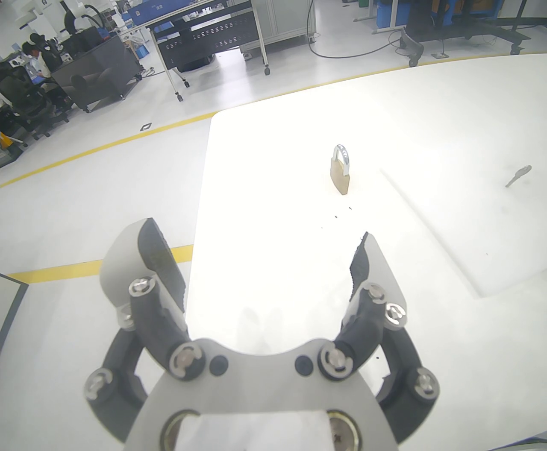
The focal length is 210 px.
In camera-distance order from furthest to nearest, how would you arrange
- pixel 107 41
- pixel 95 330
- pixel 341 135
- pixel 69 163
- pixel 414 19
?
pixel 107 41 > pixel 69 163 > pixel 414 19 > pixel 95 330 > pixel 341 135

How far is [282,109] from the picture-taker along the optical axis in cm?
42.5

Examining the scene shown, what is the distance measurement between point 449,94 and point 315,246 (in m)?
0.403

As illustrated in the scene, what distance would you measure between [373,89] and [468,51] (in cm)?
254.6

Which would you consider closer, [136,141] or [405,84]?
[405,84]

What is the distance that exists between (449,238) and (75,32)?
4.220 metres

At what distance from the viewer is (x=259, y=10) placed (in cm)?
220.1

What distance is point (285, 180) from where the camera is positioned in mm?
320

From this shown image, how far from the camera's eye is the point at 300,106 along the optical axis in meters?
0.420

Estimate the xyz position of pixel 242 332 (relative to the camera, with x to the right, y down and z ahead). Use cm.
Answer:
(-2.4, 11.5, 21.9)

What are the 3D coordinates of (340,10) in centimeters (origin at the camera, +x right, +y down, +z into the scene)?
(124.6, -356.1, 310.3)

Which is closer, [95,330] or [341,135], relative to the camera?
[341,135]

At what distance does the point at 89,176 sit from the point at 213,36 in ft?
6.133

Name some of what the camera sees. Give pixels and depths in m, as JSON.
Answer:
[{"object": "smooth white sheet", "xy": [453, 239], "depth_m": 0.223}]

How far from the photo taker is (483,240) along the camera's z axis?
215 millimetres

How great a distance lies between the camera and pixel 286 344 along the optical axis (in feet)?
0.676

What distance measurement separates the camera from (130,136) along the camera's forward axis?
2090 mm

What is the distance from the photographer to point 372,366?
6.28 inches
